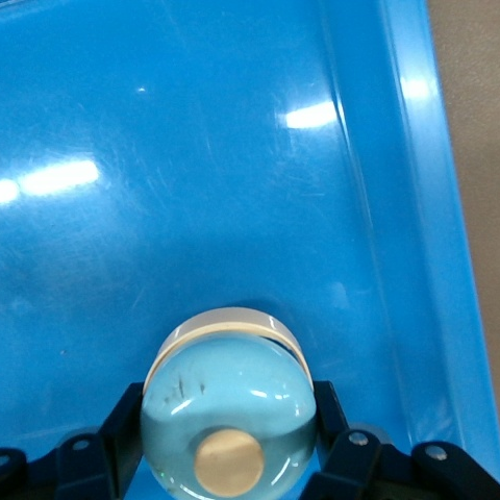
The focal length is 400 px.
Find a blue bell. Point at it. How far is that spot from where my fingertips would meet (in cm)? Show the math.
Where the fingertips would meet: pixel (229, 398), depth ≈ 16.4 cm
Blue bell: pixel (230, 416), depth ≈ 11.5 cm
Forward = object depth - fingertip depth = 11.5 - 16.4 = -4.9 cm
Right of the fingertips ≈ 0.3 cm
Down from the fingertips ≈ -1.3 cm
Distance = sqrt(forward^2 + right^2 + down^2) = sqrt((-4.9)^2 + 0.3^2 + (-1.3)^2) = 5.1 cm
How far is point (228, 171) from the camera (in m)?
0.154
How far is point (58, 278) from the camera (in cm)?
16.2
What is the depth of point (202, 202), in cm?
15.6
